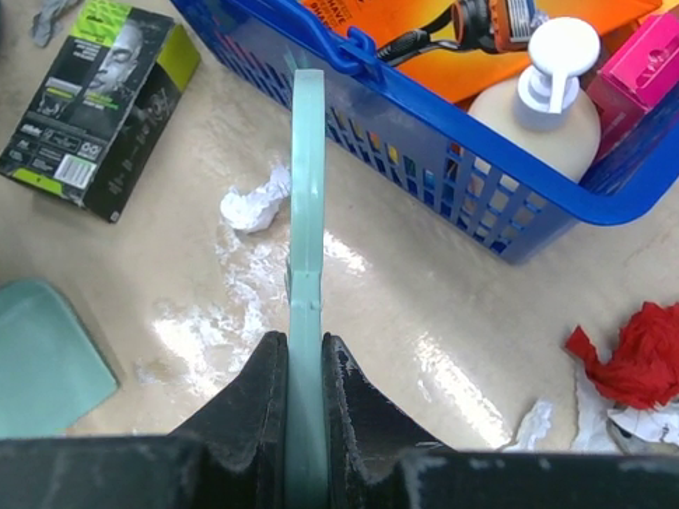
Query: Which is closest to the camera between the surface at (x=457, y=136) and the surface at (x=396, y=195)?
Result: Pretty sure it's the surface at (x=457, y=136).
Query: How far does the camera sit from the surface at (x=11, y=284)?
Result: Maybe 18.6 inches.
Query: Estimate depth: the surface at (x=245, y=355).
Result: I'd estimate 17.1 inches.
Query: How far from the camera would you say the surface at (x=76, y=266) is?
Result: Estimated at 18.8 inches.
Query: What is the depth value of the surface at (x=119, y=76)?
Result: Estimated at 18.2 inches.
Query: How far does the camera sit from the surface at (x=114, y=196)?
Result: 18.4 inches, roughly.
